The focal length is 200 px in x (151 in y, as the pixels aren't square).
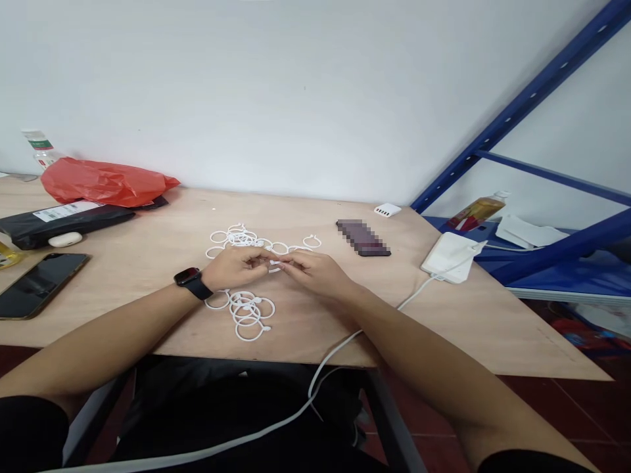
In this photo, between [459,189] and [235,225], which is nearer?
[235,225]

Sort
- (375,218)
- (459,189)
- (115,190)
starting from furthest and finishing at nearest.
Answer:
1. (459,189)
2. (375,218)
3. (115,190)

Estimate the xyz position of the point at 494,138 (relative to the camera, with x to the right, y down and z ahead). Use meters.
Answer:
(0.444, -0.342, 0.686)

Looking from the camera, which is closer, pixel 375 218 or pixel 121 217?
pixel 121 217

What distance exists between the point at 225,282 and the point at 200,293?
0.042 meters

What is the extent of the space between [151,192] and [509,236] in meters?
1.164

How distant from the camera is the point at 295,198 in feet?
2.292

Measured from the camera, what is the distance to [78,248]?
0.305 meters

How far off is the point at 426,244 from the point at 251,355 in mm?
564

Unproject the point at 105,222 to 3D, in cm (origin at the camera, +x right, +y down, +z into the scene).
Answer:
(-48.1, -4.5, 35.7)

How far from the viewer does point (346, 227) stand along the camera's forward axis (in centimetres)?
63.2

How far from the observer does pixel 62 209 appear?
0.337m

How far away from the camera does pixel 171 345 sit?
9.82 inches

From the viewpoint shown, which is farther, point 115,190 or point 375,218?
point 375,218

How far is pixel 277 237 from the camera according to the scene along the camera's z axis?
50.6 centimetres

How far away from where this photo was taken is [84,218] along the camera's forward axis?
328 mm

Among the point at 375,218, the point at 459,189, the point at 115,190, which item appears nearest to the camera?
the point at 115,190

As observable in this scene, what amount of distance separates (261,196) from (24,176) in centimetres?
81.6

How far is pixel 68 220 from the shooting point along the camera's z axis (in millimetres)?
312

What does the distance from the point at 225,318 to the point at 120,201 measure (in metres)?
0.456

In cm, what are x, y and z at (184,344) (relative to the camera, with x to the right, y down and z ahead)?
(-18.6, 20.9, 25.5)

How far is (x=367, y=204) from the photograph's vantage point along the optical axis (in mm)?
809

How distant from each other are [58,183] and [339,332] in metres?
0.739
